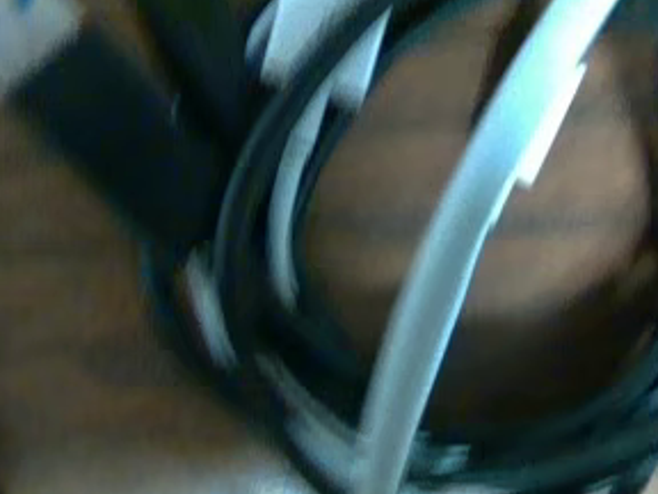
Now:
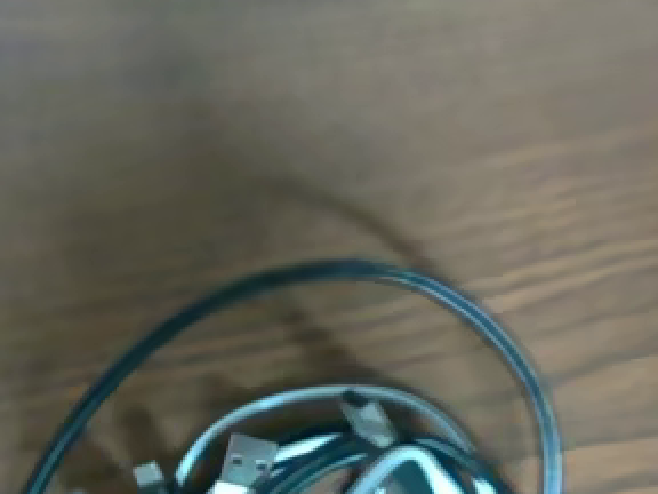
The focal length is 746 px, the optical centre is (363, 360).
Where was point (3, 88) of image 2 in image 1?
out of view
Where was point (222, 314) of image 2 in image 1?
out of view
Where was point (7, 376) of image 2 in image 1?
out of view
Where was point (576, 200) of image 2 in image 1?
out of view
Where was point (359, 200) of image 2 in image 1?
out of view
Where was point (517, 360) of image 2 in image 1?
out of view
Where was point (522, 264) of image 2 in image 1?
out of view
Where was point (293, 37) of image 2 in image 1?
out of view
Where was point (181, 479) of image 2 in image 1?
out of view
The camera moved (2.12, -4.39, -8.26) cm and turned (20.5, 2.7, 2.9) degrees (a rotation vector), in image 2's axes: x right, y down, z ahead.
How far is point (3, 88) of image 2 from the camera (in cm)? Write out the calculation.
Match in image 1: out of view, so can't triangulate
Depth ≈ 20.9 cm
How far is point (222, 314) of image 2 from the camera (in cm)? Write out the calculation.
Match in image 1: out of view, so can't triangulate
Depth ≈ 21.2 cm
